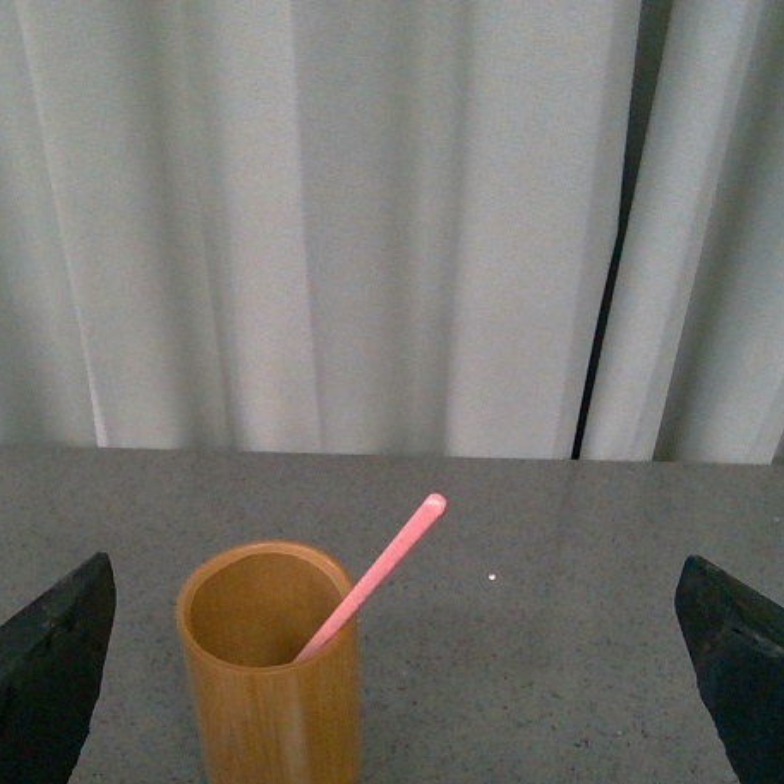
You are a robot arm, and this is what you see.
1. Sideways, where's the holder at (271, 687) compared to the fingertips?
Left 3.1 cm.
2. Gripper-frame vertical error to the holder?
Down 16.3 cm.
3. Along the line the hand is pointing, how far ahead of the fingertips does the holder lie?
~11.0 cm.
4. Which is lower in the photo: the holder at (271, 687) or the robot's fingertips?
The holder at (271, 687).
